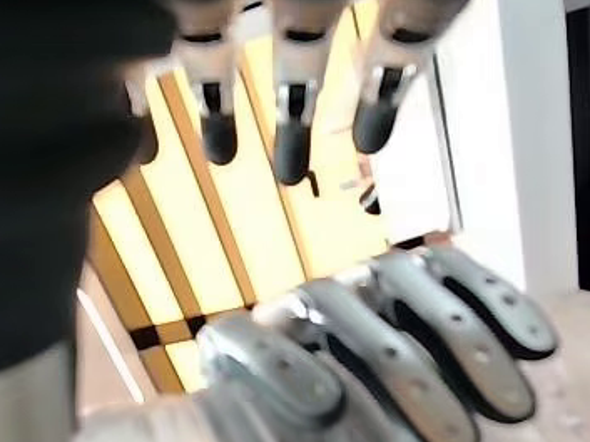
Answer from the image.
the surface at column 284, row 424 depth (from camera): 11.0 centimeters.
measured depth of the surface at column 72, row 379: 7.4 centimeters.
closer to camera (the surface at column 44, row 317 vs the surface at column 106, row 414): The surface at column 44, row 317.
